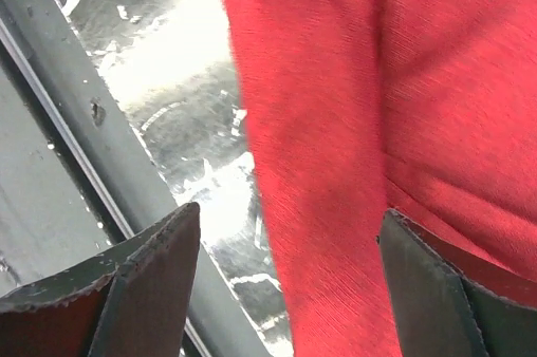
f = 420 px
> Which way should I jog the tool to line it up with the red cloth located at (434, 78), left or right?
right
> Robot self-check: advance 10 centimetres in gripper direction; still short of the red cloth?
no
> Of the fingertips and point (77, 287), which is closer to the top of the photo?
the fingertips
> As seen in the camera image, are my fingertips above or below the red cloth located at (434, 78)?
below
